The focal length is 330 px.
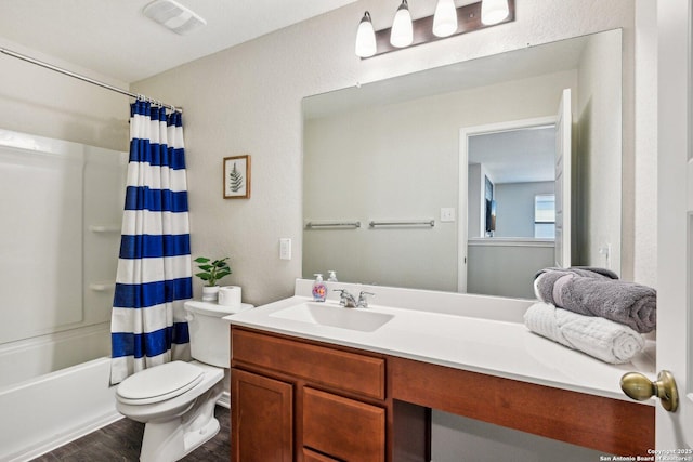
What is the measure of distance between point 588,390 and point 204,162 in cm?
233

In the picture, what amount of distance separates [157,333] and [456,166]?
6.69ft

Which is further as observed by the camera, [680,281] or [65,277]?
[65,277]

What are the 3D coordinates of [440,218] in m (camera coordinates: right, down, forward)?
(0.44, -0.06, 1.54)

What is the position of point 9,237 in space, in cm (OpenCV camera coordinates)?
(-210, 4, 205)

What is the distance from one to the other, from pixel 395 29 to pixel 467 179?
0.76 m

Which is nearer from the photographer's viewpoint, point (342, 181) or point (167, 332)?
point (342, 181)

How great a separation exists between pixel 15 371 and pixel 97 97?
199cm

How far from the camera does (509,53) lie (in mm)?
1382

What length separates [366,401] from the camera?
3.60ft

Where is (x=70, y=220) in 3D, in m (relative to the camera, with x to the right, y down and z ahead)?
(-1.94, -0.08, 2.32)

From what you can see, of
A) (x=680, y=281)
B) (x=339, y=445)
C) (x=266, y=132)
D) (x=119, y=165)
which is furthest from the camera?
(x=119, y=165)

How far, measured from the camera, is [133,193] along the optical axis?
2.03 meters

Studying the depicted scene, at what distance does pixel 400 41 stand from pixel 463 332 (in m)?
1.30

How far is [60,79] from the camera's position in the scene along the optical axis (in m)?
2.36

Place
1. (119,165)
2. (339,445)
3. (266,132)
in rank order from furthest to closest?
(119,165), (266,132), (339,445)

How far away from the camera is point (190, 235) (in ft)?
7.68

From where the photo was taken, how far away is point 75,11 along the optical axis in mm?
1804

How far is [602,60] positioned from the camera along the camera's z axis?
3.99ft

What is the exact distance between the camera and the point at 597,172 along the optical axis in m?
1.24

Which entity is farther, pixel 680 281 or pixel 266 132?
pixel 266 132

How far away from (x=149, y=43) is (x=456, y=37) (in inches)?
74.3

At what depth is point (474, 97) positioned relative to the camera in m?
1.46
